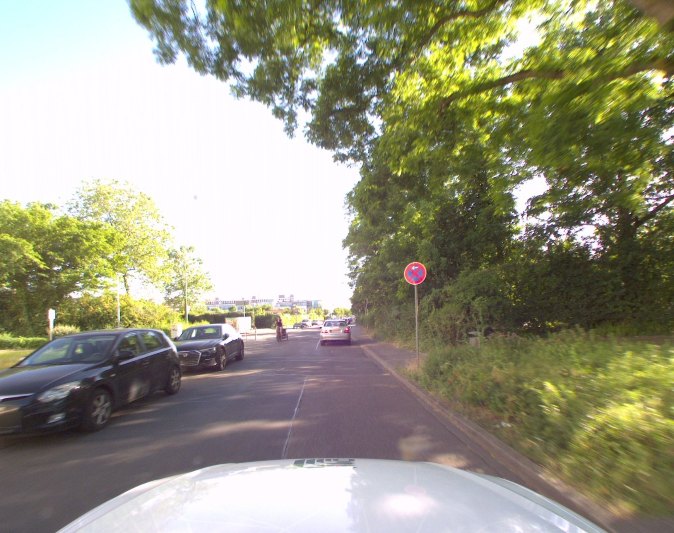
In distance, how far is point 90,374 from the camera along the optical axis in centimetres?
508

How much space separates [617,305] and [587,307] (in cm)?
97

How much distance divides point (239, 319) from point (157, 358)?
4332 cm

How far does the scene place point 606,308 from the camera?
598 inches

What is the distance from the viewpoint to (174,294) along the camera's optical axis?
4917 cm

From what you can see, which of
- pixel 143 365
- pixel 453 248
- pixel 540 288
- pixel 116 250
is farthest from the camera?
pixel 116 250

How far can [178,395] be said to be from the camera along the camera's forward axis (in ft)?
24.3

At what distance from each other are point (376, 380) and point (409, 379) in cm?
82

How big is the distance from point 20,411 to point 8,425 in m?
0.20

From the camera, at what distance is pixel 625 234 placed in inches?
723

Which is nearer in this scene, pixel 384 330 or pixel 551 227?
pixel 551 227

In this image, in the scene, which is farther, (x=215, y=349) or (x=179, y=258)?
(x=179, y=258)

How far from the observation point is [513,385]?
517 centimetres

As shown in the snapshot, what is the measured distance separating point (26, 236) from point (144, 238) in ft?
27.8

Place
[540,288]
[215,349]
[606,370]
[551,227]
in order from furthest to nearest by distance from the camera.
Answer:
[540,288] > [551,227] > [215,349] > [606,370]

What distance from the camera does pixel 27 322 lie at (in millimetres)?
27315

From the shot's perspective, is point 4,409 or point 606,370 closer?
point 4,409

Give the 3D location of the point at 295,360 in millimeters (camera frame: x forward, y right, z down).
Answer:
(13169, -1500, 3362)

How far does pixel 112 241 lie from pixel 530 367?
3265cm

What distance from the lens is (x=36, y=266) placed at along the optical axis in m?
25.9

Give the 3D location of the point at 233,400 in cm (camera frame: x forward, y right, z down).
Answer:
(664, -193, 245)

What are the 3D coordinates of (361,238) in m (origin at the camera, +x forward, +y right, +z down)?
(21.89, 1.33, -1.47)

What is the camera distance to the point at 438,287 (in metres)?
17.3
